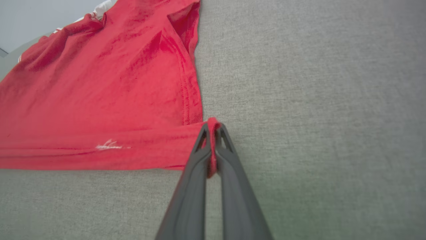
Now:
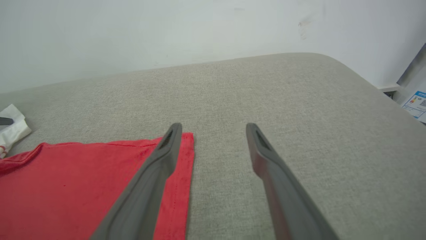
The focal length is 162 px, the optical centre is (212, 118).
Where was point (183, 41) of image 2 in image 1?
out of view
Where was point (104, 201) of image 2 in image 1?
[138, 84]
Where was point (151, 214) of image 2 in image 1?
on the gripper
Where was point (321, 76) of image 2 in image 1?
out of view
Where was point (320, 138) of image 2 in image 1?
[371, 25]
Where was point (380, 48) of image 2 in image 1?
out of view
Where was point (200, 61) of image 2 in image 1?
out of view
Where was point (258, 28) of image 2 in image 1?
out of view
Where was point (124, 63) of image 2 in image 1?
out of view
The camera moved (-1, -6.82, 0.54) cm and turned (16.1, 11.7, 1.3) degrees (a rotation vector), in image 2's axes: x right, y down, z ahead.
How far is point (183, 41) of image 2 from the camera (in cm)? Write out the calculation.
Same point in image 1: out of view, so can't triangulate
Estimated depth ≈ 48.6 cm
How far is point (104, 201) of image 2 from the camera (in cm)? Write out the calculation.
Same point in image 1: (138, 84)
Lens distortion: small
Without the rotation = (138, 84) rotated by (-16.1, -11.7, -1.3) degrees = (95, 131)
Disparity in y = 131 - 201 = -70 px
Pixels from centre = 131 - 118 = 13 px
Depth = (focal length * move down - pixels from centre * move ahead) / disparity = (162 * (-6.82) - 13 * 0.54) / (-70) = (-1104.84 - 7.02) / (-70) = -1111.86 / (-70) = 15.9 cm
